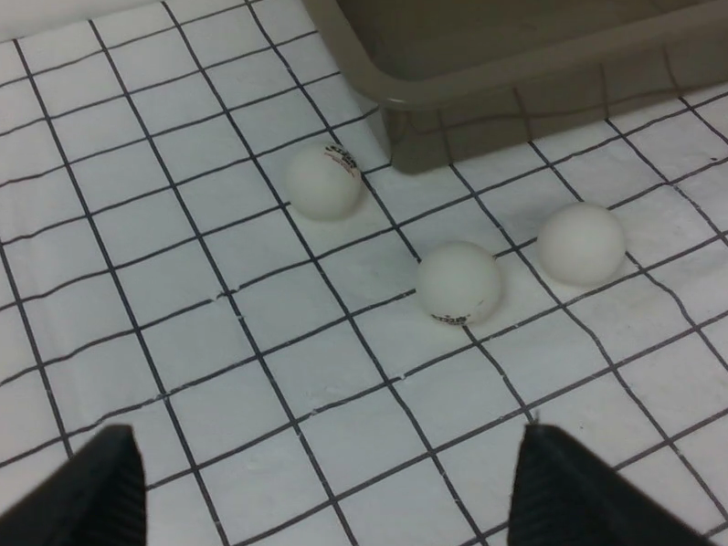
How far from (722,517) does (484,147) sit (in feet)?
0.70

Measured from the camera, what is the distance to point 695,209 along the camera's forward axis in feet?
1.48

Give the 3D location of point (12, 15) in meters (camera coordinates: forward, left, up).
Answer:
(0.501, 0.218, 0.160)

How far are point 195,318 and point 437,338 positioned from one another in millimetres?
118

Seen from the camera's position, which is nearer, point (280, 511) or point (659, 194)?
point (280, 511)

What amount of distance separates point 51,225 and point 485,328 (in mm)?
233

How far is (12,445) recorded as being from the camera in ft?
1.19

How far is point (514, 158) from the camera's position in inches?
18.38

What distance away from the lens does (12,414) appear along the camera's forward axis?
1.213ft

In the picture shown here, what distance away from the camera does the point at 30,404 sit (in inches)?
14.68

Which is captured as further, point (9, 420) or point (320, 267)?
point (320, 267)

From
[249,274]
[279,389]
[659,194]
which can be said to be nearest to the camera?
[279,389]

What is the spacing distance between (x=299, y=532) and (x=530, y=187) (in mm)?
224

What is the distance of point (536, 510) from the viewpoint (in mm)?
108

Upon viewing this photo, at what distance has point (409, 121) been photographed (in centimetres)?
40.2

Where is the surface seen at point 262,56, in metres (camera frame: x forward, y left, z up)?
(0.509, 0.063, 0.135)

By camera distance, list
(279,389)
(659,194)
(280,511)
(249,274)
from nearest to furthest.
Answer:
1. (280,511)
2. (279,389)
3. (249,274)
4. (659,194)

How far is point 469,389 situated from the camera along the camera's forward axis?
15.15 inches

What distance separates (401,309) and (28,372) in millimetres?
181

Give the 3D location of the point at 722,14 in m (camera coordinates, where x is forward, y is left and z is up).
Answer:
(0.399, -0.166, 0.121)

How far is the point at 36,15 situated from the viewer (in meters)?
0.51

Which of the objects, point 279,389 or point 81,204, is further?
point 81,204
